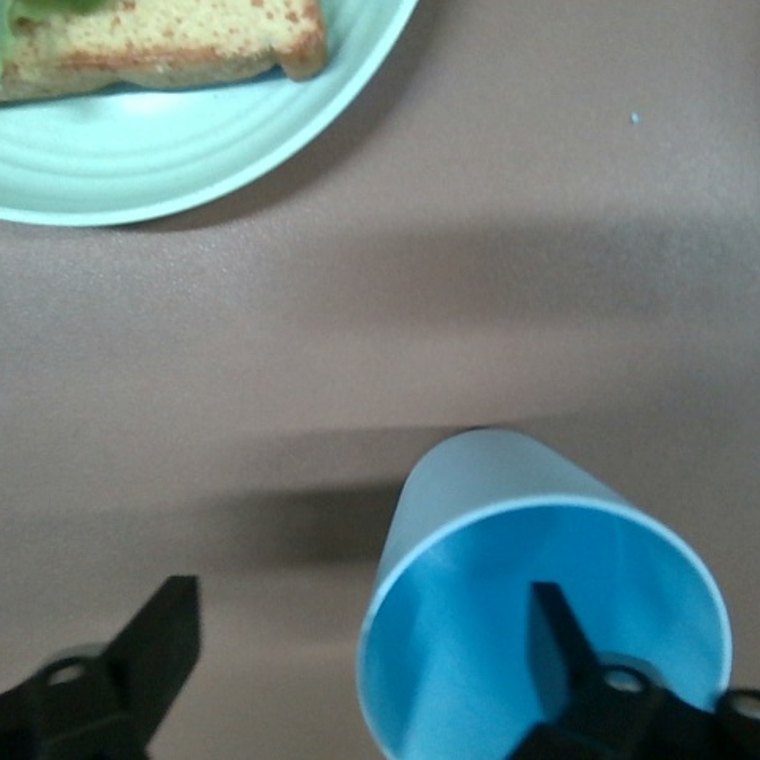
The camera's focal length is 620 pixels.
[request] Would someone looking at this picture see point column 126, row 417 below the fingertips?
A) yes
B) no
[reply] B
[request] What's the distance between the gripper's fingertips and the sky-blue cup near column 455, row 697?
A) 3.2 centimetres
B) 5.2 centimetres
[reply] A
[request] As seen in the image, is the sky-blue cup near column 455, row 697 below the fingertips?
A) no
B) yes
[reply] B
